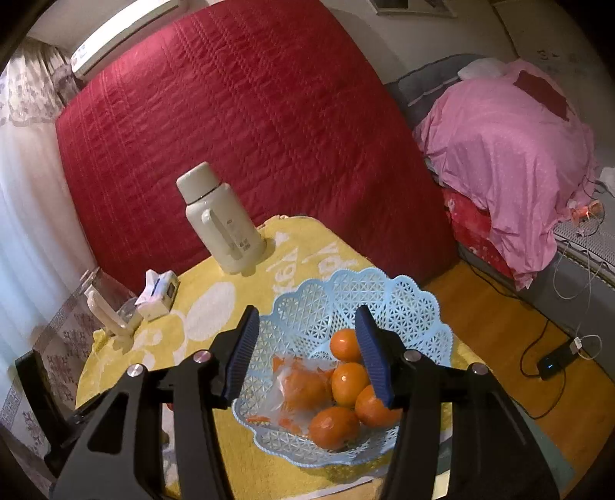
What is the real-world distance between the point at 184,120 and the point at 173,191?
0.34m

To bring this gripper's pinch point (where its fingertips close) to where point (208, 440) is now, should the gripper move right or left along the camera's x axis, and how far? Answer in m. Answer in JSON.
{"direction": "left", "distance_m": 0.026}

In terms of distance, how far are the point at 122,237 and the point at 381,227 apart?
4.194ft

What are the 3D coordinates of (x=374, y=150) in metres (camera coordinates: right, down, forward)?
(0.325, -0.474, 0.997)

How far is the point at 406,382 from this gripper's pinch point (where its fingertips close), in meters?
0.07

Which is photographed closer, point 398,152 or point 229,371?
point 229,371

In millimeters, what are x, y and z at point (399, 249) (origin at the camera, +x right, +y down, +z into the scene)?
(465, -15, 1103)

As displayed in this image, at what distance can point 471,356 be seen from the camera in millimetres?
180

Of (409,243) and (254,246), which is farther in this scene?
(409,243)

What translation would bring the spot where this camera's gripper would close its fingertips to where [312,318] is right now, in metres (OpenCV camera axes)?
(0.008, 0.047, 0.160)

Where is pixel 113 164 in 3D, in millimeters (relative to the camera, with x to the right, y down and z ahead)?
(-962, -441, 830)

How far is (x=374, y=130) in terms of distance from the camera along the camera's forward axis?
0.98 metres

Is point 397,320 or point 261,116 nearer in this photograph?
point 397,320

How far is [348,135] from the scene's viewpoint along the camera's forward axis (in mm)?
975

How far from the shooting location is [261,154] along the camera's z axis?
956mm

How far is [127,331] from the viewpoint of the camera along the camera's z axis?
462 millimetres

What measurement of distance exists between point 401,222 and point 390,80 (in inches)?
42.86

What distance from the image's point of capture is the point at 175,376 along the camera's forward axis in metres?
0.07

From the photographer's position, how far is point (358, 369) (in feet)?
0.63

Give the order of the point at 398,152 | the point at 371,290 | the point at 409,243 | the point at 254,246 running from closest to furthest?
the point at 371,290 → the point at 254,246 → the point at 398,152 → the point at 409,243

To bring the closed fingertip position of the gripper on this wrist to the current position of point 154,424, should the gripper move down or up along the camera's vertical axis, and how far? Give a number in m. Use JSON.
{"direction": "down", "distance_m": 0.020}

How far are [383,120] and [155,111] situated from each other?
111.2 cm

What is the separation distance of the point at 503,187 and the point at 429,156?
0.53 m

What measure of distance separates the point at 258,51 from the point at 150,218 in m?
0.97

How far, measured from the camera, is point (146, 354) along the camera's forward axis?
0.39m

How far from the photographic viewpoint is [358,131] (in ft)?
3.20

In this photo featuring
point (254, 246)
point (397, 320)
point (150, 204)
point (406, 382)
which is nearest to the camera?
point (406, 382)
